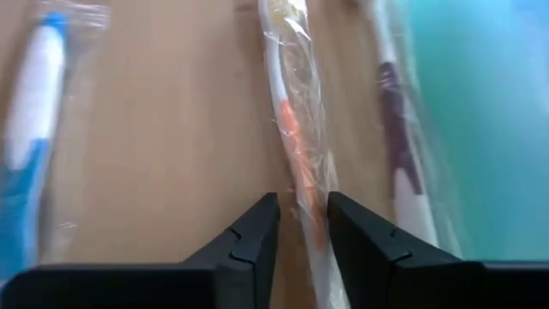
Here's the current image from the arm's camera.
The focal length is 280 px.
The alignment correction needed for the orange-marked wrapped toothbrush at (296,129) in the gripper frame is 0.5 cm left and 2.9 cm up.
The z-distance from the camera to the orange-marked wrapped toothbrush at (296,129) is 10.0 cm.
